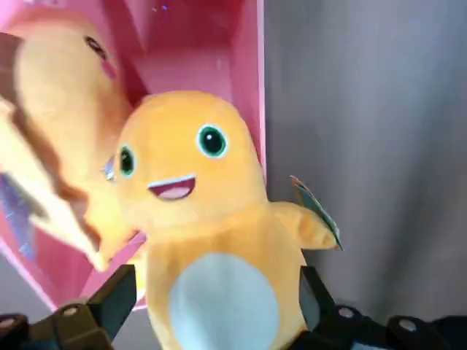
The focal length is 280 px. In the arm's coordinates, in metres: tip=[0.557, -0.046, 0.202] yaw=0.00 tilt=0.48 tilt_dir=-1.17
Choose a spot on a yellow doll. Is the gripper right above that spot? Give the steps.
Yellow doll: pixel (224, 259)
Going straight down, the gripper lands at: (210, 218)
Offset right in the image ≈ 0.006 m
Offset up in the image ≈ -0.027 m
Image right, in the arm's axes = (cos(yaw), sin(yaw)) = (cos(0.00), sin(0.00)) = (1.000, 0.000)
Image up, in the arm's axes = (-sin(yaw), cos(yaw)) = (0.000, 1.000)
Move = offset right * image right + offset up * image up = 0.006 * (1.000, 0.000) + (-0.027) * (0.000, 1.000) = (0.006, -0.027) m
Goal = tip + move = (0.557, -0.046) + (0.006, -0.027) = (0.563, -0.073) m
Length of the move = sqrt(0.006^2 + (-0.027)^2) = 0.028 m
Lined up (within 0.02 m)? 0.028 >= 0.02, so no
